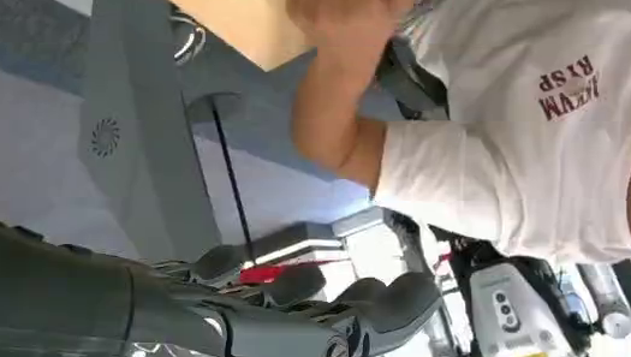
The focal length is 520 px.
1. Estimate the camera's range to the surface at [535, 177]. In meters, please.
0.651 m
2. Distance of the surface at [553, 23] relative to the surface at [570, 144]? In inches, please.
7.0 in
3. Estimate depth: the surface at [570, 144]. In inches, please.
25.1 in
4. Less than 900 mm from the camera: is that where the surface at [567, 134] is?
yes
